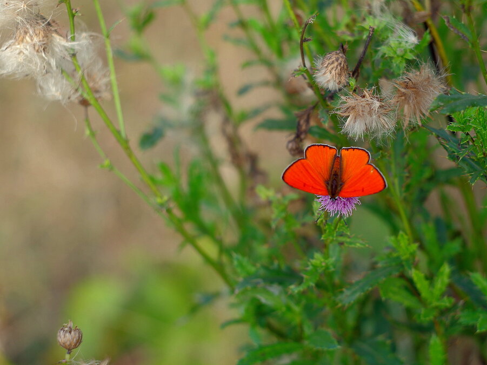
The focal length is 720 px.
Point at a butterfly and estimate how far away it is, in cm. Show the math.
Location: (334, 172)
Endpoints: (285, 170), (384, 177)
Apparent span = sqrt((384 - 285)^2 + (177 - 170)^2) = 99 px
Physical span ≈ 3.2 cm
Depth = focal length * physical span / apparent span = 720 * 3.2 / 99 = 23.3 cm
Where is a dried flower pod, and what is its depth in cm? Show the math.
Location: (417, 93)
Endpoints: (403, 119), (432, 68)
Apparent span = sqrt((432 - 403)^2 + (119 - 68)^2) = 59 px
Physical span ≈ 1.9 cm
Depth = focal length * physical span / apparent span = 720 * 1.9 / 59 = 23.2 cm
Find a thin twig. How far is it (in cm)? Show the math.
Location: (302, 38)
Endpoints: (301, 65), (311, 15)
Apparent span = sqrt((311 - 301)^2 + (65 - 15)^2) = 51 px
Physical span ≈ 1.6 cm
Depth = focal length * physical span / apparent span = 720 * 1.6 / 51 = 22.6 cm
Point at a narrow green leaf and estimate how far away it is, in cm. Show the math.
Location: (367, 283)
Endpoints: (338, 301), (399, 264)
Apparent span = sqrt((399 - 338)^2 + (301 - 264)^2) = 71 px
Physical span ≈ 2.6 cm
Depth = focal length * physical span / apparent span = 720 * 2.6 / 71 = 26.4 cm
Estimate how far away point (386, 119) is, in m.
0.237
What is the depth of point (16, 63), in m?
0.255
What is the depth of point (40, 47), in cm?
25.1
